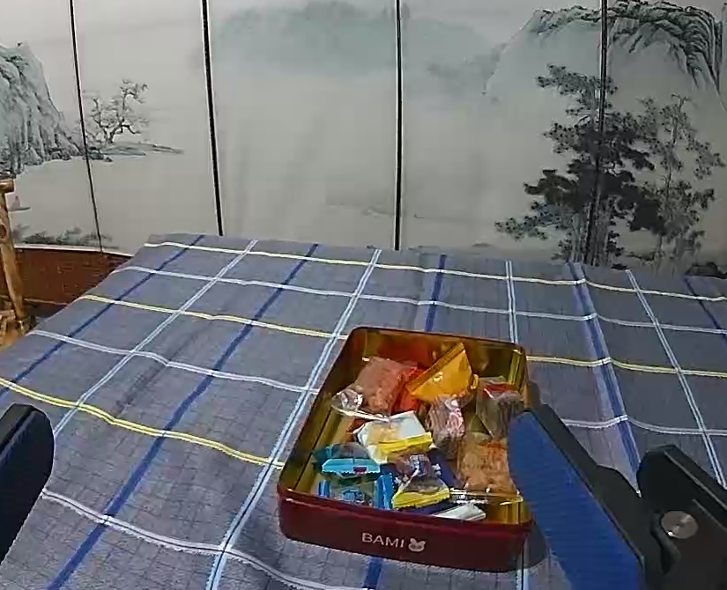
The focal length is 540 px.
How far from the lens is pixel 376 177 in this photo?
4.407 feet

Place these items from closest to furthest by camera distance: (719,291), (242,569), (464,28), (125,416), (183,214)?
1. (242,569)
2. (125,416)
3. (719,291)
4. (464,28)
5. (183,214)

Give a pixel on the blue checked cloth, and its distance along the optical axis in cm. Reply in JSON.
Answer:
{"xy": [152, 447], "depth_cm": 43.5}

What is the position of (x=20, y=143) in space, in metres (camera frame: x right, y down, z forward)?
(-1.145, -0.505, 1.512)

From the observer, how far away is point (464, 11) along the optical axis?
3.690 ft

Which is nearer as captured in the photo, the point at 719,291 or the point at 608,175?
the point at 719,291

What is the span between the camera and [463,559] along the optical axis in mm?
337

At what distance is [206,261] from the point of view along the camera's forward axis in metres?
0.822

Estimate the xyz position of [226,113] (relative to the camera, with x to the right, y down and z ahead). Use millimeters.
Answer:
(-352, -478, 1336)

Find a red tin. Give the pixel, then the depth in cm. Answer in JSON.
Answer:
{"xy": [404, 535], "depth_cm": 33.7}

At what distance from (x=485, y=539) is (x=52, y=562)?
0.299 metres

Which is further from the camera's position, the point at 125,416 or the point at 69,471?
the point at 125,416

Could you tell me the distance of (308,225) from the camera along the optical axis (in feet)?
4.707

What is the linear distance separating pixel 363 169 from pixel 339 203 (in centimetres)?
11.3

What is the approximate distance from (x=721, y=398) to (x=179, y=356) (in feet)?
2.000

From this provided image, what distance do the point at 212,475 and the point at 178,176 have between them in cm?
121.6

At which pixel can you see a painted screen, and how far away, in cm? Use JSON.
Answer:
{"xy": [302, 7], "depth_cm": 118.4}

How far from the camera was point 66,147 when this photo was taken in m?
1.505

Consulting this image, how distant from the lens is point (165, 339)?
1.979 feet

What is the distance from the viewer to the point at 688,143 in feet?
3.809
